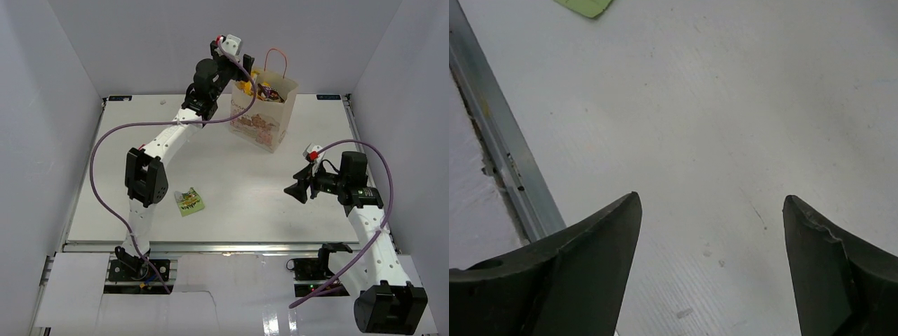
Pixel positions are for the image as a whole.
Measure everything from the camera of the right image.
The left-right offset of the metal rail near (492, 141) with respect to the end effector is 24.0 cm to the left.
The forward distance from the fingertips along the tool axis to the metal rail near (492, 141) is 16.5 cm.
